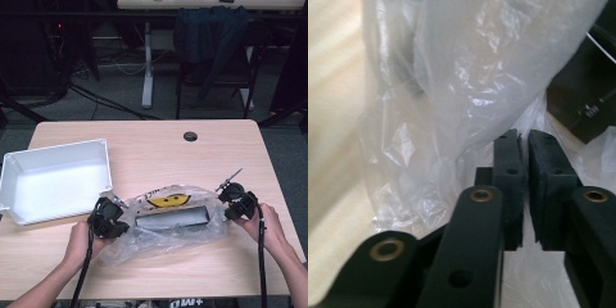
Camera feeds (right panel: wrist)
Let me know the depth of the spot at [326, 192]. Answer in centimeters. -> approx. 11.9 centimeters
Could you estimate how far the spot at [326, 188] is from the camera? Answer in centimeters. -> approx. 11.9 centimeters
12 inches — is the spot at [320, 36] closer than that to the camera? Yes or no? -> yes
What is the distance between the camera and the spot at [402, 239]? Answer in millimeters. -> approx. 66 millimeters
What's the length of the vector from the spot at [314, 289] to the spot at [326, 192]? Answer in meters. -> approx. 0.036 meters
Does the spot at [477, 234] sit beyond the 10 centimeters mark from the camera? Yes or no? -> no
